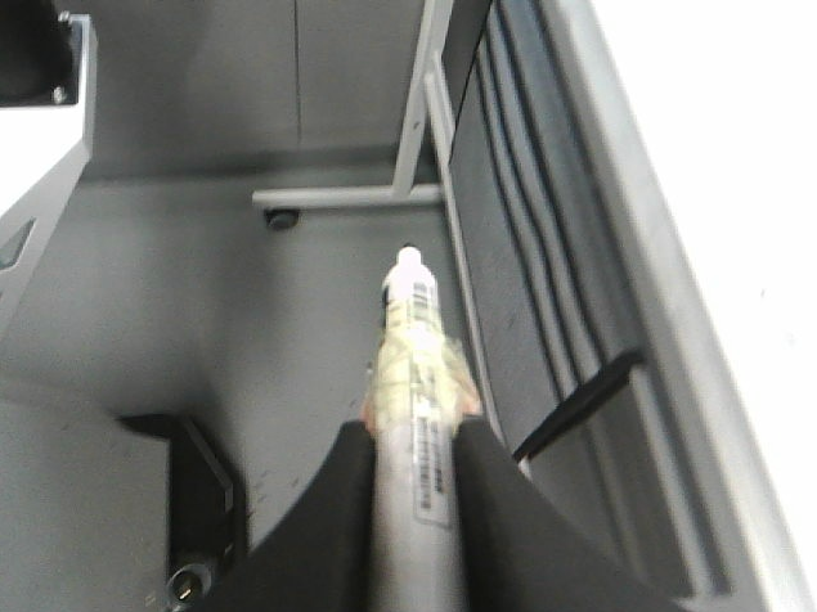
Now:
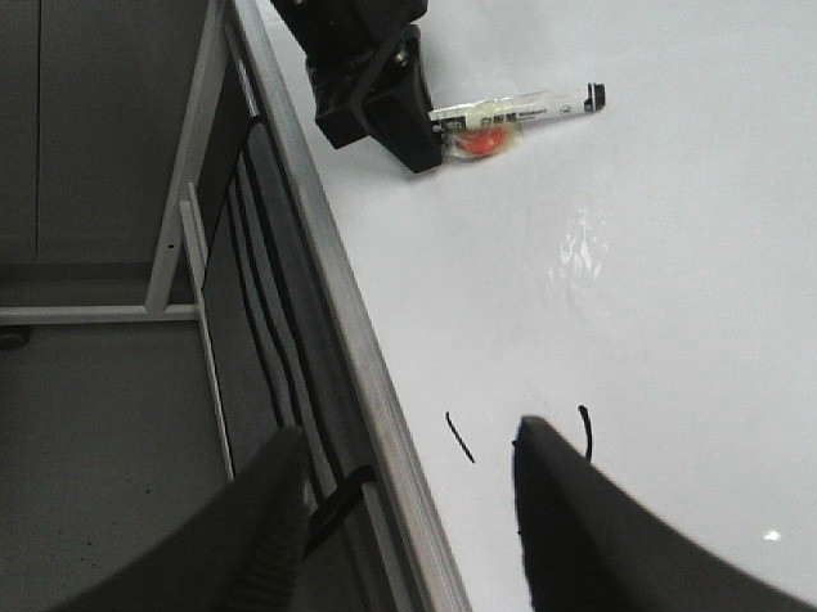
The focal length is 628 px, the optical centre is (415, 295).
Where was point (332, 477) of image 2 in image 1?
[602, 352]
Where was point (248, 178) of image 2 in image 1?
[503, 30]
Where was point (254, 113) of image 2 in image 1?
out of view
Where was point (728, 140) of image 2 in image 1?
out of view
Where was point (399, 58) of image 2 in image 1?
moved
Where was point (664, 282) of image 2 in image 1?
out of view
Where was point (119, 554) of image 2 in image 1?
hidden
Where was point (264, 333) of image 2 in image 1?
[520, 202]
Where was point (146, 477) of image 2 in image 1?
hidden
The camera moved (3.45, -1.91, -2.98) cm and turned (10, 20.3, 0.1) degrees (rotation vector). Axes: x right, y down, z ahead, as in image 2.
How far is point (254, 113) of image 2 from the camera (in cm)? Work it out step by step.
Match in image 1: out of view, so can't triangulate
Depth by eye ≈ 64.7 cm
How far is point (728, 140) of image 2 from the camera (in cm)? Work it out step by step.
Match in image 1: out of view, so can't triangulate
Depth by eye ≈ 31.7 cm
